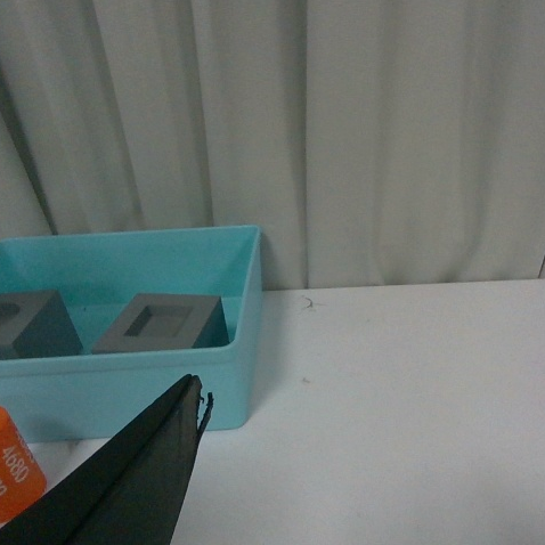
The along-axis distance from the fingertips to the orange cylinder works out to 5.3 inches.
The along-axis distance from the fingertips to the blue box near [84, 396] works out to 7.8 inches.
I need to move sideways to line up with the blue box near [84, 396], and the move is 8.4 inches to the left.
